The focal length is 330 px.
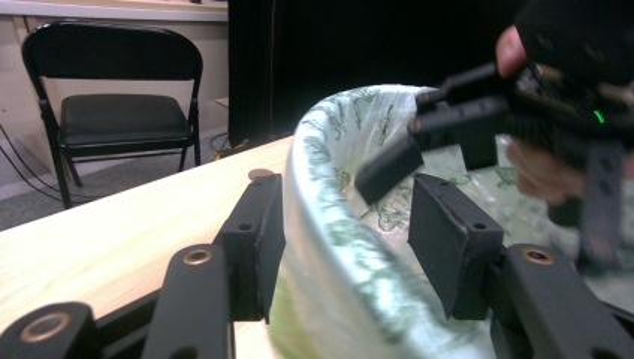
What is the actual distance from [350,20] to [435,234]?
4.983ft

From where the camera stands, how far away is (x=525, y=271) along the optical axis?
63 mm

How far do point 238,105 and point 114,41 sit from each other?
0.774 metres

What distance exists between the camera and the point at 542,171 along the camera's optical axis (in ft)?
0.553

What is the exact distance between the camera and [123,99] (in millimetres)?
1251

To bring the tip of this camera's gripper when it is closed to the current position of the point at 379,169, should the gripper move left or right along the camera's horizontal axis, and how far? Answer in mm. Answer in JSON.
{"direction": "right", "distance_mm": 22}

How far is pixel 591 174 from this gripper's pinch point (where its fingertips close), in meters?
0.095

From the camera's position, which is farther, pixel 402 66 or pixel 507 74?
pixel 402 66

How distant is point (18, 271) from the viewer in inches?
13.36

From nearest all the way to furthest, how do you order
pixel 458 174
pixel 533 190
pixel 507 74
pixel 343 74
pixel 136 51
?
pixel 507 74 → pixel 533 190 → pixel 458 174 → pixel 136 51 → pixel 343 74

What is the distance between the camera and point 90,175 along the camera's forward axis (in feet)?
4.881

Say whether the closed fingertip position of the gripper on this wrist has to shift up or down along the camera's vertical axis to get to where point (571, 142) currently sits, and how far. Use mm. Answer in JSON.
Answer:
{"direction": "up", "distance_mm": 23}

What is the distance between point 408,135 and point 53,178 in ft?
5.657

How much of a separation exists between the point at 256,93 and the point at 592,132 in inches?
64.28

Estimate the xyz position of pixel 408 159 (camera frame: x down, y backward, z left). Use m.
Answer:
(-0.011, -0.174, -0.049)

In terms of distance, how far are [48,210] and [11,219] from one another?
10.9 cm

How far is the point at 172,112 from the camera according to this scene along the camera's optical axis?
1.241m

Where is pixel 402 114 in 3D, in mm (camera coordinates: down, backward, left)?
(-43, -214, -56)

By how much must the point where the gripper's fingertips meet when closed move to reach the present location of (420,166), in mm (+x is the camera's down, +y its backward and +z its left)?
(-15, -67, -48)

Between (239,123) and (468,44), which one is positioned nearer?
(468,44)

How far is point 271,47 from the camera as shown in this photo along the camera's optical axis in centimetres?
155.0

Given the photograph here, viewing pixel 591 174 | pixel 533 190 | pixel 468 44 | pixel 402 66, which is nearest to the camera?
pixel 591 174

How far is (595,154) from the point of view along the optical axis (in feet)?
0.413

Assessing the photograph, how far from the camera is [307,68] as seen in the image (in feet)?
5.380

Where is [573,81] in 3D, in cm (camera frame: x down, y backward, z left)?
(-4.4, -14.3, -11.4)

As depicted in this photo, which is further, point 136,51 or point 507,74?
point 136,51

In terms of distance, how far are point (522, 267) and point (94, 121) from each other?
1.295 meters
